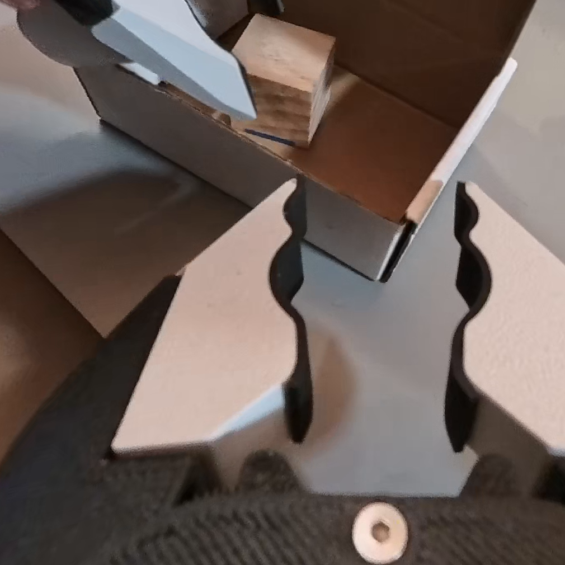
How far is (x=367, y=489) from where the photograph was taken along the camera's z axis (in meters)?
0.163

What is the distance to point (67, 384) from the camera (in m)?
0.083

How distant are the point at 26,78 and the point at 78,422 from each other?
0.708 ft

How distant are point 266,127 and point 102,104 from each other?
0.068m

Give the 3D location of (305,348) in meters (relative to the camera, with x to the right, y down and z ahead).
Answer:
(0.005, 0.010, 0.081)

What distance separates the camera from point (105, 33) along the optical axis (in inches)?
5.35

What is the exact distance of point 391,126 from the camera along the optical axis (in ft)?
0.725

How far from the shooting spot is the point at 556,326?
74 mm

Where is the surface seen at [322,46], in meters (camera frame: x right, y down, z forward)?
(0.019, -0.107, 0.190)

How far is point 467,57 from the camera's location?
18.2 cm

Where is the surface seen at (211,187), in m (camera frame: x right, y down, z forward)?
(-0.028, -0.045, 0.210)

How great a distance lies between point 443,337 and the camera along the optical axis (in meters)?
0.181

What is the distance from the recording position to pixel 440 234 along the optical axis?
7.86 inches

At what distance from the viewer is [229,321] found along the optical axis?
3.44 inches
